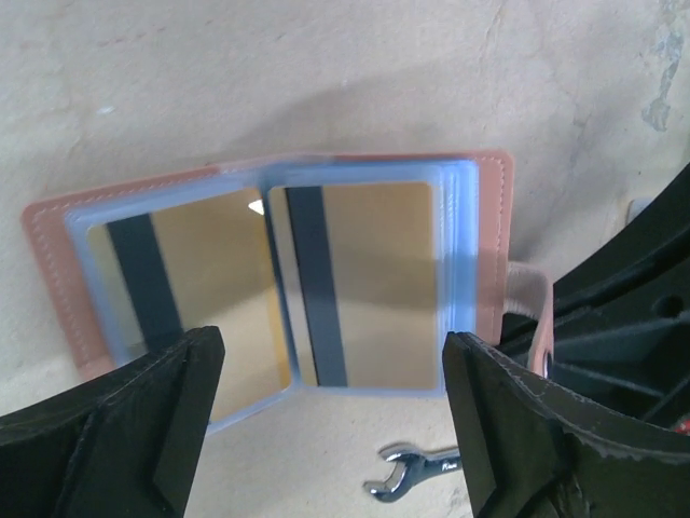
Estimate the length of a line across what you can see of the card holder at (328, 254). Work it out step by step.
Actual span ≈ 15.1 cm
Edges: (61, 322), (506, 251)
Apparent span = √((506 - 61)² + (322 - 251)²) = 451 px
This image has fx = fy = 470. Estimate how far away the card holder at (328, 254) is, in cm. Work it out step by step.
Distance = focal length × actual span / apparent span = 470 × 15.1 / 451 = 15.7 cm
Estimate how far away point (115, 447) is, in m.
0.082
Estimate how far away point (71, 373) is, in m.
0.156
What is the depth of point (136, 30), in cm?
13.8
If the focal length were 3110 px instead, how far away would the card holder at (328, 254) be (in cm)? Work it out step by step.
Distance = focal length × actual span / apparent span = 3110 × 15.1 / 451 = 104.1 cm
